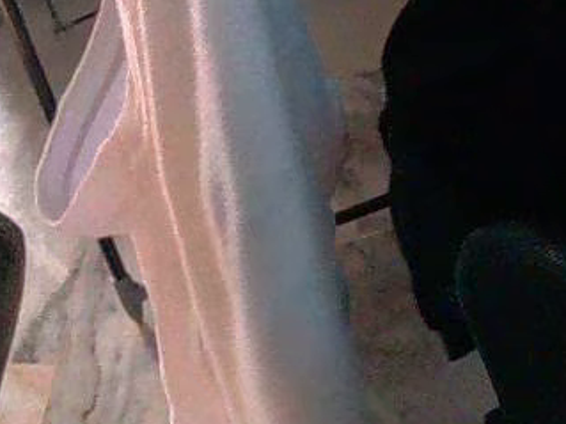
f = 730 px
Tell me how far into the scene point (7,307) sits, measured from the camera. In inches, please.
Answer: Estimated at 3.6 inches.
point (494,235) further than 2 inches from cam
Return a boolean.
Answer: True
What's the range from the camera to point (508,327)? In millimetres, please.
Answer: About 93 millimetres from the camera.
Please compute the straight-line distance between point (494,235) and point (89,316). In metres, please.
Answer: Somewhere around 0.838 metres.
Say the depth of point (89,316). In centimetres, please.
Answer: The camera is 88.0 centimetres from point (89,316).
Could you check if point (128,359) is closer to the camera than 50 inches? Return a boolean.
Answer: True
